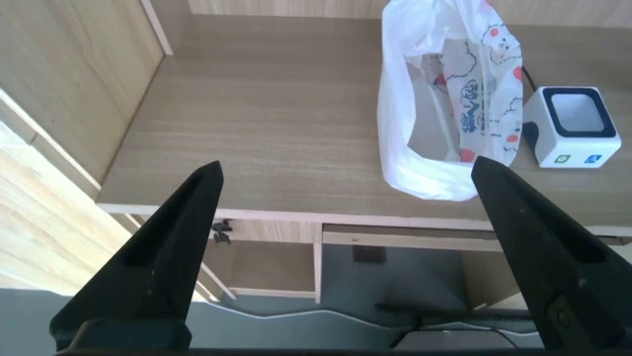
Checking: how far is the point at (321, 67) from my camera right now? (Unit: cm)
Answer: around 62.2cm
Checking: how far is the point at (131, 170) from my camera right now? (Unit: cm)
Answer: around 48.8cm
Checking: how far is the point at (203, 142) from my camera right now? (Unit: cm)
Answer: around 51.8cm
Checking: how far is the point at (114, 196) from my camera right now? (Unit: cm)
Answer: around 46.6cm
Checking: how far is the point at (372, 74) from my camera right now? (Unit: cm)
Answer: around 61.3cm
Checking: how far is the point at (410, 45) from my camera right now? (Unit: cm)
Answer: around 58.4cm
